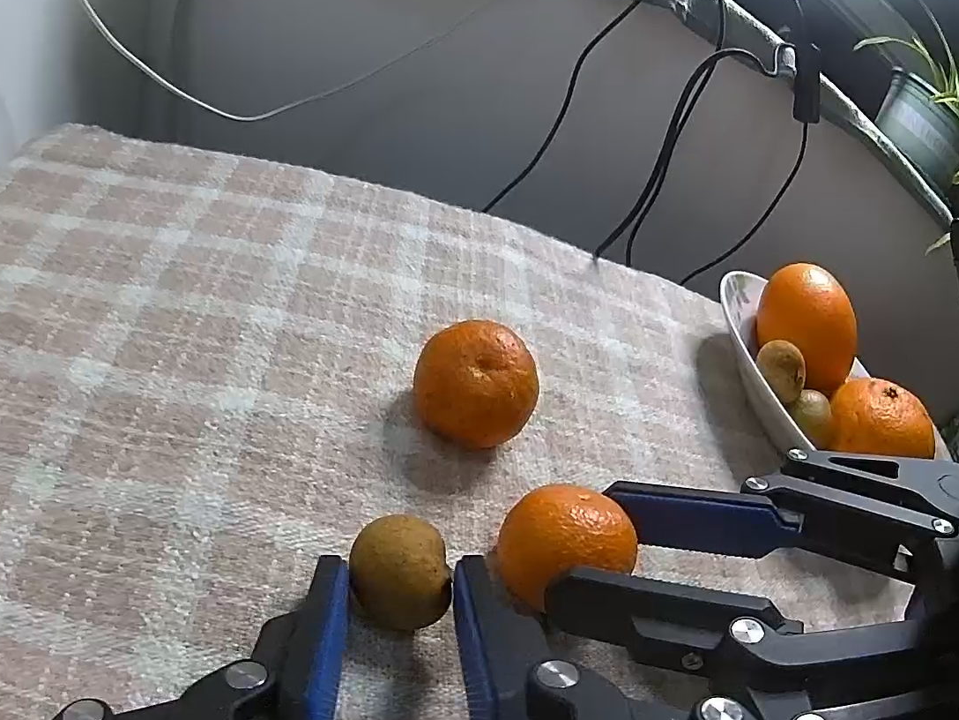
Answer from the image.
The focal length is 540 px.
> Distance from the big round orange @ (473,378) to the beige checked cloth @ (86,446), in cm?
10.9 centimetres.
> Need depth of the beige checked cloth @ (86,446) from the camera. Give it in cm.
13.0 centimetres.
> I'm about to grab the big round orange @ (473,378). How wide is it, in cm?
3.7 centimetres.
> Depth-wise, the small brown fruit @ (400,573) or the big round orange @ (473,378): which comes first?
The small brown fruit.
